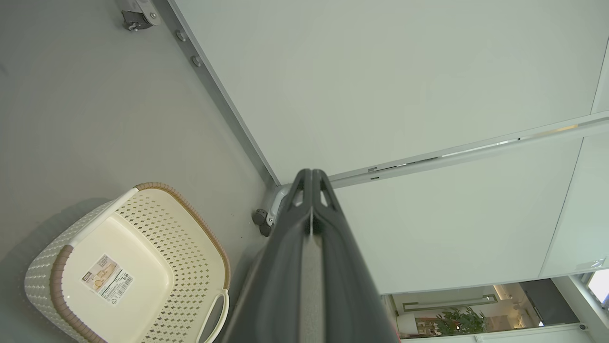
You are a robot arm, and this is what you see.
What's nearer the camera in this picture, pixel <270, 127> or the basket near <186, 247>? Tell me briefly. I'd say the basket near <186, 247>.
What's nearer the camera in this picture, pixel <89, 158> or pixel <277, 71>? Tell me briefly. I'd say pixel <89, 158>.
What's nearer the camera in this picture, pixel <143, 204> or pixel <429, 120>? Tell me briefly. I'd say pixel <143, 204>.
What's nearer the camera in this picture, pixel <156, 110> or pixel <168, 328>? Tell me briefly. I'd say pixel <168, 328>.
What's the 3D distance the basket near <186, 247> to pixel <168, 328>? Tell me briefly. Somewhere around 158 mm.
